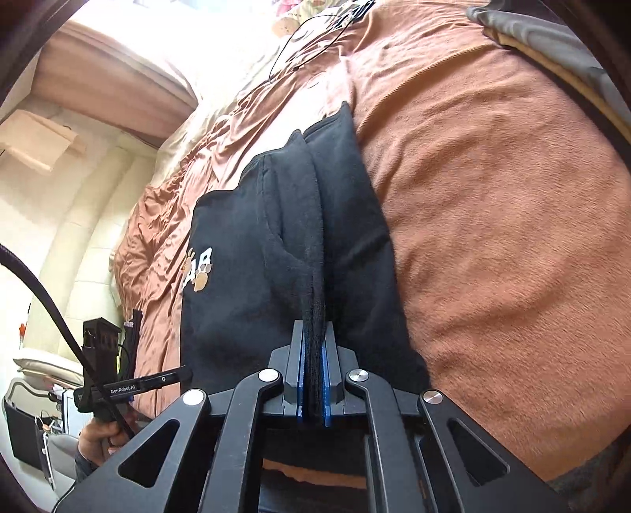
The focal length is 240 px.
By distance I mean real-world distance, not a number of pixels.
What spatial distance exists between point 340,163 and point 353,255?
75 mm

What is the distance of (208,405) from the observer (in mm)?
65

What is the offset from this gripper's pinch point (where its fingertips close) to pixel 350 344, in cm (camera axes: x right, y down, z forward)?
(1.9, 0.7, 0.3)

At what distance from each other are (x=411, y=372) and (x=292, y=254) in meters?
0.097

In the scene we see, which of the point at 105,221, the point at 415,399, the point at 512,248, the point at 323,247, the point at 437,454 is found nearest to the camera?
the point at 437,454

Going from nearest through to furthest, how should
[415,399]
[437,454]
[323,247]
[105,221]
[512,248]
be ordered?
[437,454], [415,399], [512,248], [323,247], [105,221]

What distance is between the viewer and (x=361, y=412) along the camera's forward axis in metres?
0.066

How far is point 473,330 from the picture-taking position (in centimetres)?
10.0

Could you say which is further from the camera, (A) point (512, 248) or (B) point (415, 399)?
(A) point (512, 248)

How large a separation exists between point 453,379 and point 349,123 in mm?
208

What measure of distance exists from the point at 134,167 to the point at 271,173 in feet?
5.153

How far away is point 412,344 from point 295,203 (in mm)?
119

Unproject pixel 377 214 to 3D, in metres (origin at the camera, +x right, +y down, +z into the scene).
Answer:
(0.041, -0.033, 0.155)

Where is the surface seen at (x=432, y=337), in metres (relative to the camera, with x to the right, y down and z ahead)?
(0.060, 0.037, 0.114)

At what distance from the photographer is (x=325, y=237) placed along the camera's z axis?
0.157 meters

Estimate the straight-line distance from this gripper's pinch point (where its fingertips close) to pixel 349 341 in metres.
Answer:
0.020

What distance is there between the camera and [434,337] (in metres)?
0.113

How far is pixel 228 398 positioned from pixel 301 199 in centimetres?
13.4

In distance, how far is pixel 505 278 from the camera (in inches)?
3.78

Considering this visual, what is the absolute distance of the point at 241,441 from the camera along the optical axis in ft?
0.161

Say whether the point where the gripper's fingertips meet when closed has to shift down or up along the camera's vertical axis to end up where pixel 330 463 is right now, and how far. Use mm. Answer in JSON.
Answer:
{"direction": "down", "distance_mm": 82}

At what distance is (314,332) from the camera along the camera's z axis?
0.367ft

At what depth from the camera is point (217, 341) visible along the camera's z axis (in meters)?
0.185

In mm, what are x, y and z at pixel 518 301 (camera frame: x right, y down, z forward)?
(97, 17, 88)

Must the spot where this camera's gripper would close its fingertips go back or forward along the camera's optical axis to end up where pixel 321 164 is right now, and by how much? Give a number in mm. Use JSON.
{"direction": "forward", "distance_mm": 58}

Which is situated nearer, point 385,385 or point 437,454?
point 437,454

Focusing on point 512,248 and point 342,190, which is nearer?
point 512,248
